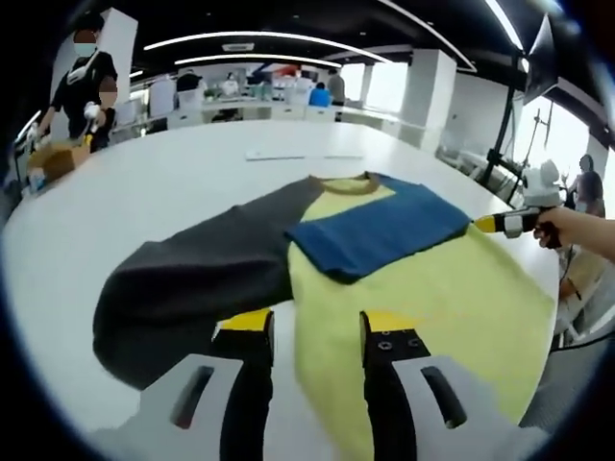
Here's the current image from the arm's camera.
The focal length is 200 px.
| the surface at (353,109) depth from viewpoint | 282.2 cm. |
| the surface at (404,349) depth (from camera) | 6.8 cm. |
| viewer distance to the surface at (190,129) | 67.3 cm. |
